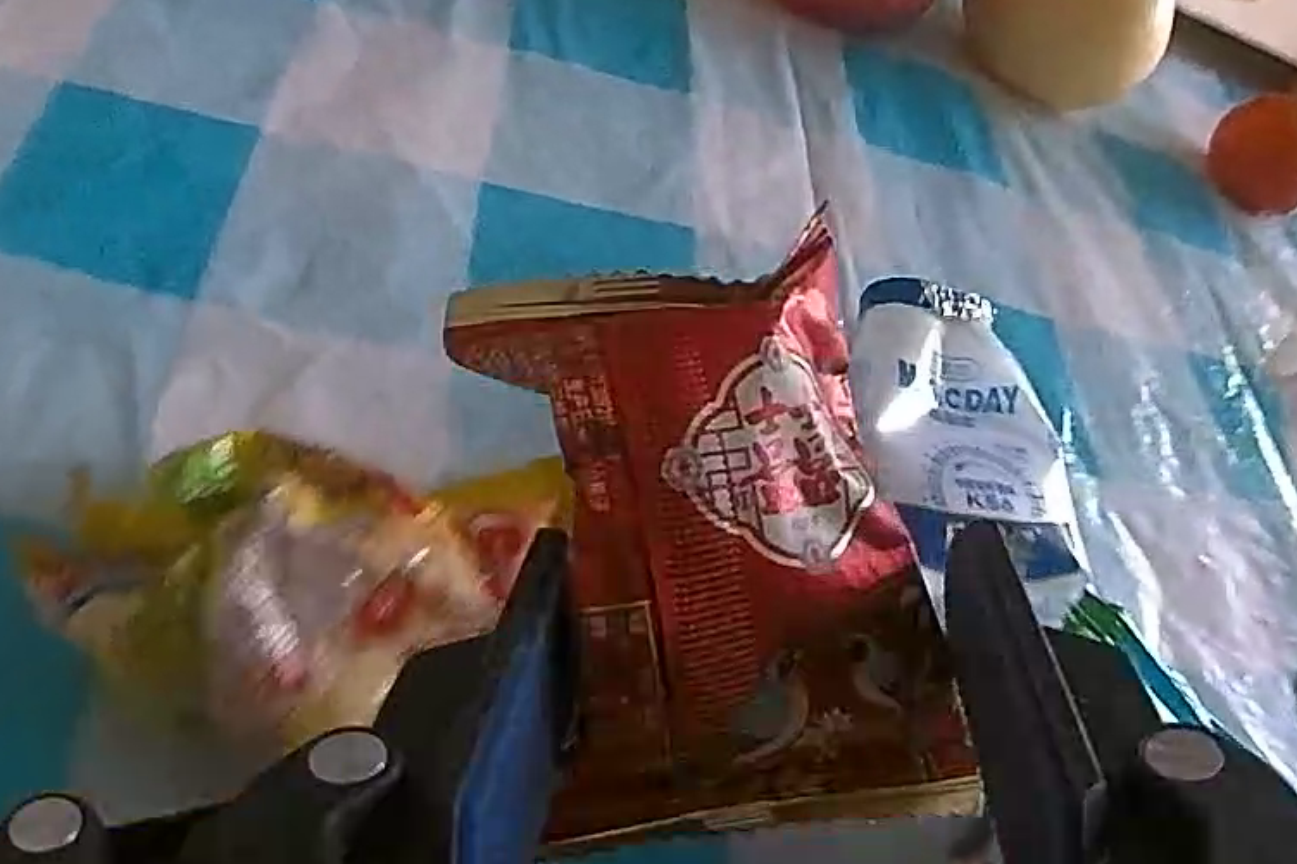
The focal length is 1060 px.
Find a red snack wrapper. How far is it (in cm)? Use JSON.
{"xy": [759, 637], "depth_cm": 10.6}
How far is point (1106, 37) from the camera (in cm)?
36.2
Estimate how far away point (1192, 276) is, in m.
0.355
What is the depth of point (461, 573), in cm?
15.6
